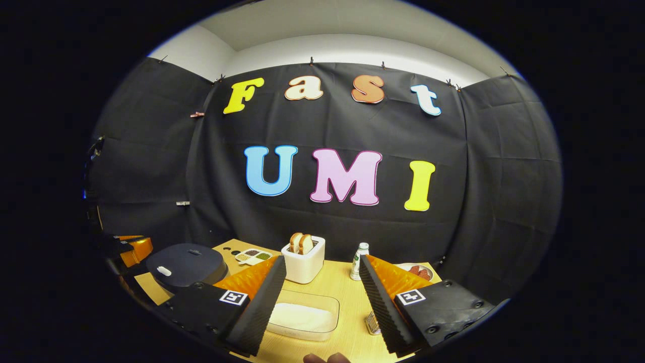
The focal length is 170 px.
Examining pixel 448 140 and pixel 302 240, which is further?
pixel 448 140

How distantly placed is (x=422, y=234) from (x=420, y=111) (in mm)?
910

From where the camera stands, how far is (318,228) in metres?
0.91

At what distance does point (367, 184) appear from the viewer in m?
0.88

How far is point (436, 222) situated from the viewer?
82.5 cm

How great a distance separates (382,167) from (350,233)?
46.8 centimetres

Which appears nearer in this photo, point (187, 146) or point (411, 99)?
point (187, 146)

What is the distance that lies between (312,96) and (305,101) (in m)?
0.07

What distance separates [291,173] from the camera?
90.9 centimetres

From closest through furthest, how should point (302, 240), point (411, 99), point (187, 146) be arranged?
1. point (302, 240)
2. point (187, 146)
3. point (411, 99)

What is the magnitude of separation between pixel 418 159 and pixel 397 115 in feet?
1.11

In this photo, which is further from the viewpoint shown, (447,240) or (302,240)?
(447,240)

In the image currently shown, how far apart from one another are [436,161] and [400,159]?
0.849 feet

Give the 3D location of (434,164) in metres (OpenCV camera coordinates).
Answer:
(0.689, -0.156, 0.823)

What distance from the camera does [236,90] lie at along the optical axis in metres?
0.87

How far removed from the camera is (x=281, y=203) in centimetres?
91.8

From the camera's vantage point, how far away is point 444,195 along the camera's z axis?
816mm

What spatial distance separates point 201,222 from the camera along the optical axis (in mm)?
823

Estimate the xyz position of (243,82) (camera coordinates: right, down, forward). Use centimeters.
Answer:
(-61.1, -89.6, 87.1)

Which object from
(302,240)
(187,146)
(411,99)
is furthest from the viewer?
(411,99)

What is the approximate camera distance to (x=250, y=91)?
0.89 meters

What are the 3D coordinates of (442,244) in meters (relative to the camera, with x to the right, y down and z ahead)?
(0.814, 0.454, 0.818)

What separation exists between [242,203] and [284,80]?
3.292ft
